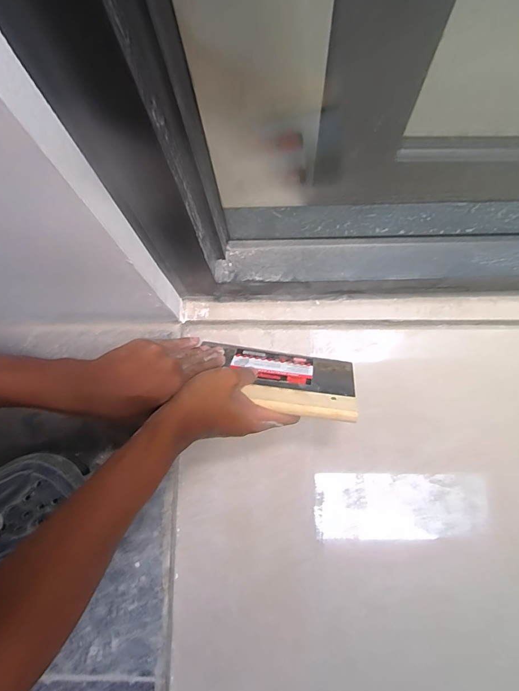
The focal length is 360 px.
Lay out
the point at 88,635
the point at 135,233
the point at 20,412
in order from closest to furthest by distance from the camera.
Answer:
1. the point at 135,233
2. the point at 88,635
3. the point at 20,412

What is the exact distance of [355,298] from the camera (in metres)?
0.467

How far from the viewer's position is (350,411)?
1.202 ft

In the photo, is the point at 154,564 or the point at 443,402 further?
the point at 443,402

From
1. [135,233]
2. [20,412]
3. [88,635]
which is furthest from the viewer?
[20,412]

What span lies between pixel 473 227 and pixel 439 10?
11.56 inches

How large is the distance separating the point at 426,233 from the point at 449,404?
0.693 feet

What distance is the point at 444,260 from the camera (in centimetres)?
42.7

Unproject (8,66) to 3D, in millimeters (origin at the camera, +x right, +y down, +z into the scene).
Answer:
(-118, -131, 194)

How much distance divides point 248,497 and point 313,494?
7.9 cm

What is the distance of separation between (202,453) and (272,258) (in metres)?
0.252

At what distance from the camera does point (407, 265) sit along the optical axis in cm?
42.7

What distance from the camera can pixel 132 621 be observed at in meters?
0.382

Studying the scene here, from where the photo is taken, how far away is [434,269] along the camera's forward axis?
16.78 inches

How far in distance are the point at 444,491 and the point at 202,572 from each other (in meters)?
0.306

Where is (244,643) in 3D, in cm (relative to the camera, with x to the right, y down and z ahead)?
(-1.8, 35.2, 39.8)

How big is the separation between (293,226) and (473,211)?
0.217 m

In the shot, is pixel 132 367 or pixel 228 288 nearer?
pixel 132 367

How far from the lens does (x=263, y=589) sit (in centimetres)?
40.7

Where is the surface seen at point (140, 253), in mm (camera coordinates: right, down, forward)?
(-107, -81, 348)

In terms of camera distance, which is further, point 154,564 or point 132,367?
point 154,564

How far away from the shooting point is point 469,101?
0.539m

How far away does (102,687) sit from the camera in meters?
0.368
